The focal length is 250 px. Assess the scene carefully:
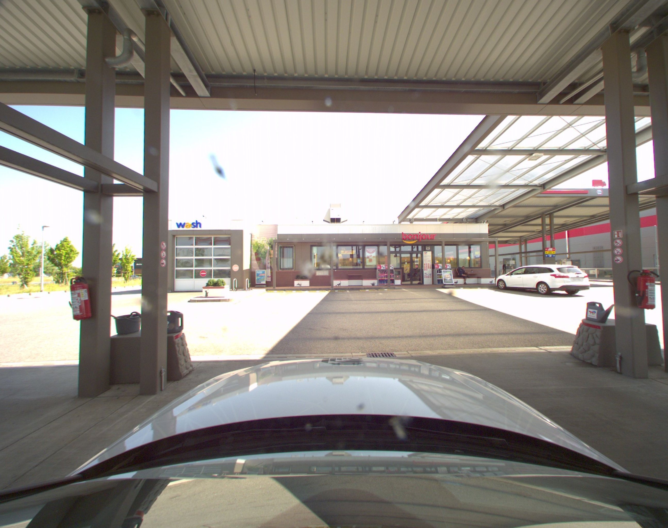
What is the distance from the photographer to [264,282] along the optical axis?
16.9 meters

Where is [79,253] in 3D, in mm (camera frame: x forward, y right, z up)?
(27782, -28846, 1043)

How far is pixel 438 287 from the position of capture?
16.0 m

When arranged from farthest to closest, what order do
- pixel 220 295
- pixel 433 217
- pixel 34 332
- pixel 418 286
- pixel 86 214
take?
1. pixel 433 217
2. pixel 418 286
3. pixel 220 295
4. pixel 34 332
5. pixel 86 214

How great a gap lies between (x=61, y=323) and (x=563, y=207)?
28.6m

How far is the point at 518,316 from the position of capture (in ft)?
24.2

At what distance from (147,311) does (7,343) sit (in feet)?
17.2

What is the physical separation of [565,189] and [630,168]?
17.9 metres

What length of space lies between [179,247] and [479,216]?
20452 millimetres

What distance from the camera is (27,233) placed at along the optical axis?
21.4 m

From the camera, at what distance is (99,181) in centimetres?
311

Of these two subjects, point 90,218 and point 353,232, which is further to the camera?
point 353,232

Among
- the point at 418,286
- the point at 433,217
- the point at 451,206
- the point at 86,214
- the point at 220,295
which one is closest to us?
the point at 86,214

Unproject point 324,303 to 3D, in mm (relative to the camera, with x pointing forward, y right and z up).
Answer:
(10494, -590, -1675)

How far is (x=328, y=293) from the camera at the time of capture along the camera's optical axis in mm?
14198

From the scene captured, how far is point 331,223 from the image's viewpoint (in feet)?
58.0

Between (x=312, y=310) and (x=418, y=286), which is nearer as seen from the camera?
(x=312, y=310)

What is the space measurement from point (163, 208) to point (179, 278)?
14820 millimetres

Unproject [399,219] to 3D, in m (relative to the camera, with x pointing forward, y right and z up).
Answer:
(18.31, 4.42, 3.13)

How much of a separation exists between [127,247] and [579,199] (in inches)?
1940

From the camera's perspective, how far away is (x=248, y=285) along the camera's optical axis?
16.5 metres

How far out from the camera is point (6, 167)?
2270mm

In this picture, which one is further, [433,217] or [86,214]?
[433,217]
